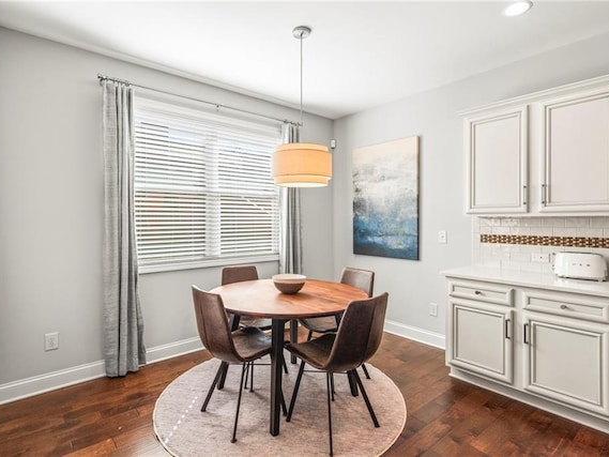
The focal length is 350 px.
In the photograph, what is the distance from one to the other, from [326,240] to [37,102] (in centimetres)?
331

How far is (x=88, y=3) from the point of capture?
219cm

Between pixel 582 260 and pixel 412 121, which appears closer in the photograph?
pixel 582 260

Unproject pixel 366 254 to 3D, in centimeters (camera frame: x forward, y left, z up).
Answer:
(430, -76, -32)

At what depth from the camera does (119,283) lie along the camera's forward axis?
2.85 m

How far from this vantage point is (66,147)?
2698mm

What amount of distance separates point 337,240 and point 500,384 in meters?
2.52

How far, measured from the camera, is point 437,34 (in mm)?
2577

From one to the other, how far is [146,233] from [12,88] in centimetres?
141

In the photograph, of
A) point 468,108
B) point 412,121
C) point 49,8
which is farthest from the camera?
point 412,121

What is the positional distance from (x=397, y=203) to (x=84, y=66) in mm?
3207

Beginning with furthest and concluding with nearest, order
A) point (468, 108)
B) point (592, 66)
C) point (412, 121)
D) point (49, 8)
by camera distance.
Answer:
point (412, 121), point (468, 108), point (592, 66), point (49, 8)

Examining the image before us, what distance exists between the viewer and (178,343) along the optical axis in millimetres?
3325

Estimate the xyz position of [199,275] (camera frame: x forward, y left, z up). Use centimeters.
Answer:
(350, 106, -47)

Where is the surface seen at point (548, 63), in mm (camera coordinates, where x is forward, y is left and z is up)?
(2853, -1971, 1332)

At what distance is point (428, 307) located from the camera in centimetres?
370

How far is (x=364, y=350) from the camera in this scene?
203 cm

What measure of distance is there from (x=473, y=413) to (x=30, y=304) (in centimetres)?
324

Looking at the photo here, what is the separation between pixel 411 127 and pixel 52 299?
369cm

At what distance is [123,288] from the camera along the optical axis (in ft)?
9.33

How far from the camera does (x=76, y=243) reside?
2748mm

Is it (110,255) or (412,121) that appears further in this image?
(412,121)

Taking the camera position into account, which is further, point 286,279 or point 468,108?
point 468,108
